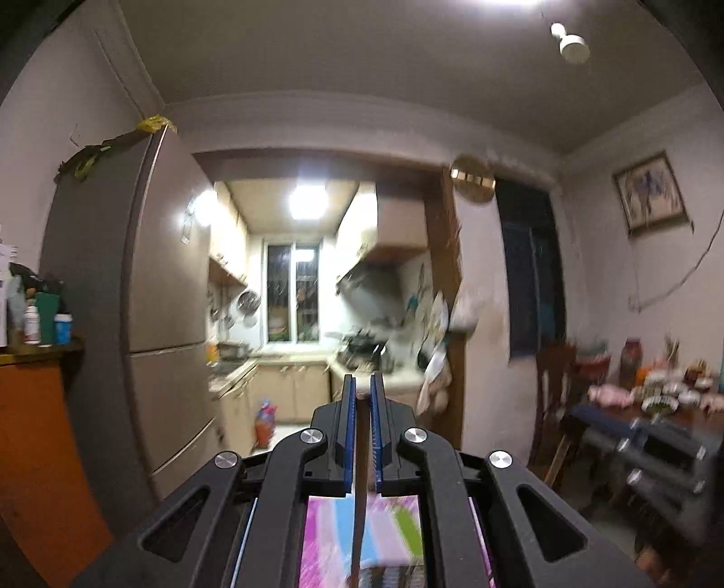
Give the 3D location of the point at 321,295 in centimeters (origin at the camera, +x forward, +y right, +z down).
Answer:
(362.9, -52.4, -16.5)

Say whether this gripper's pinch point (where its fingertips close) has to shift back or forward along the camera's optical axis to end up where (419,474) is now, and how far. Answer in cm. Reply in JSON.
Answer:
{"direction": "back", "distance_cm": 6.4}

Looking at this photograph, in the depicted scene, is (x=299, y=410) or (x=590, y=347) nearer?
(x=590, y=347)

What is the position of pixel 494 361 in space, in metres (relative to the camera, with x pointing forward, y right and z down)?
(1.530, 0.807, 0.324)

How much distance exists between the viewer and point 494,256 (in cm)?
157.8

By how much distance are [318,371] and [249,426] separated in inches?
42.27

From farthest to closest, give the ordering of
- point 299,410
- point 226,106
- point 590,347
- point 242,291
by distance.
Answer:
point 242,291 > point 299,410 > point 590,347 > point 226,106

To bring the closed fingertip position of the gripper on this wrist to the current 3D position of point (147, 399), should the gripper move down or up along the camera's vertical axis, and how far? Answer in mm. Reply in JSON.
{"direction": "down", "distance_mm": 221}

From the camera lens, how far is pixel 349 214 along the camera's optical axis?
2.61 metres

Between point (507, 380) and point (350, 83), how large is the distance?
2.07 m

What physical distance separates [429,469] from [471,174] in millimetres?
1882

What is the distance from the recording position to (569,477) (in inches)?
47.43

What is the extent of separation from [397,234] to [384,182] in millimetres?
370

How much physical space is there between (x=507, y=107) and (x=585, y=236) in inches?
49.44

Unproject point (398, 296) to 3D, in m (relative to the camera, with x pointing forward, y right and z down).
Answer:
(2.399, 0.324, -0.097)

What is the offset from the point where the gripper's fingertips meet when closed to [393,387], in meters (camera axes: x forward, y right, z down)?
(1.541, 0.204, 0.459)

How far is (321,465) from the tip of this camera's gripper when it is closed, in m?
0.06

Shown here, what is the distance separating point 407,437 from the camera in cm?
7.5

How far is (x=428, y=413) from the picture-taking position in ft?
5.12

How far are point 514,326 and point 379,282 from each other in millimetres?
1182

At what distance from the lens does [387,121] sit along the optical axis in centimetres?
145.2

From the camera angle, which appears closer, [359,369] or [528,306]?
[528,306]

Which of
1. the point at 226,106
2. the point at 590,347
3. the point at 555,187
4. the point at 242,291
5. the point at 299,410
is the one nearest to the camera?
the point at 226,106

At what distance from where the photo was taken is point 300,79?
118.7 centimetres

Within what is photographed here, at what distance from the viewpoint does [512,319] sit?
5.475ft

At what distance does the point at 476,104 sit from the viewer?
1.36m

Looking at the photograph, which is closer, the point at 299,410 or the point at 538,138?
the point at 538,138
